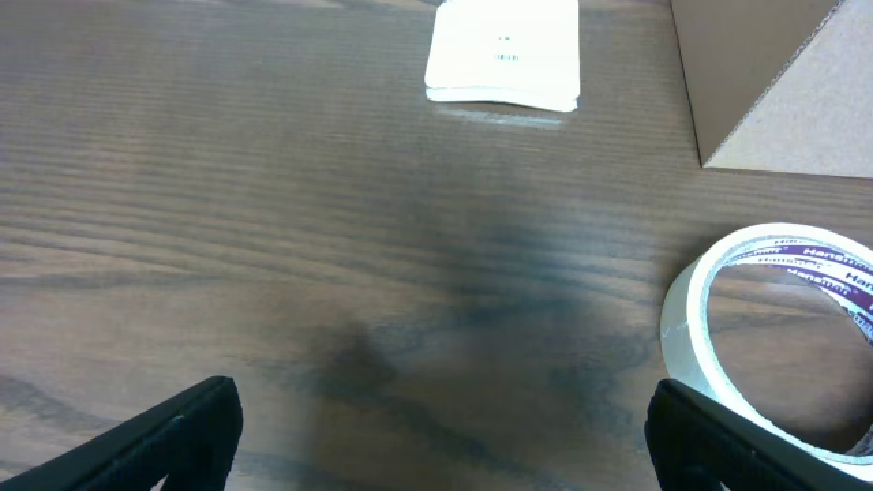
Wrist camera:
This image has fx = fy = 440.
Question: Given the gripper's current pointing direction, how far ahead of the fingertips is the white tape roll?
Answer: I'd say 0.085 meters.

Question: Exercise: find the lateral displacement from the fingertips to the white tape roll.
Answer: From here, 0.145 meters right.

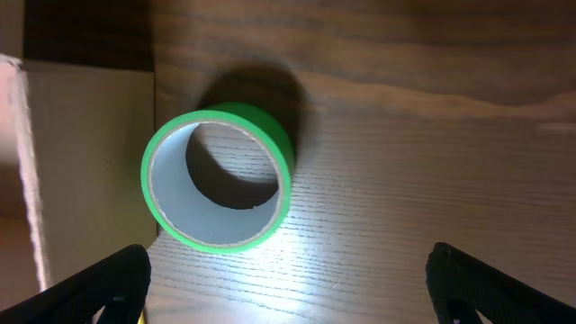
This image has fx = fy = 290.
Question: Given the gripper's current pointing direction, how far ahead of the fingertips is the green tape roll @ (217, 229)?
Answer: I'd say 0.089 meters.

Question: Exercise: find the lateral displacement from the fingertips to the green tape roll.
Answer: From here, 0.047 meters left.

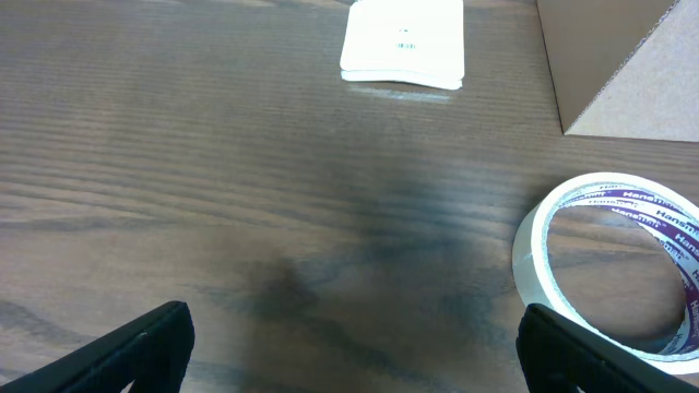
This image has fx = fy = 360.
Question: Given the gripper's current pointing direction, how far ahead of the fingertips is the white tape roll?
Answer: I'd say 0.088 meters.

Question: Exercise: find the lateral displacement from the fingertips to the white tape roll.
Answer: From here, 0.134 meters right.

